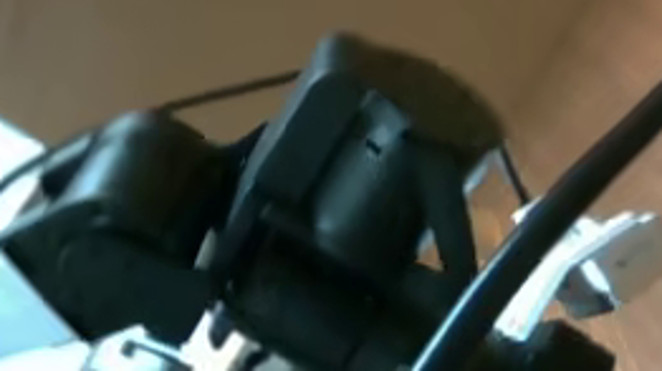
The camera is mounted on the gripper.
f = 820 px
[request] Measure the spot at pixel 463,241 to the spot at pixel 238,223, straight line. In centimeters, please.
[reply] 8
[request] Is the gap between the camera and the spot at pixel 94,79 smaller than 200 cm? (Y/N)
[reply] Y
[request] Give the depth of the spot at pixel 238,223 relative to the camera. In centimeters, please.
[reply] 29
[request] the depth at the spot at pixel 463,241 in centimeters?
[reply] 29
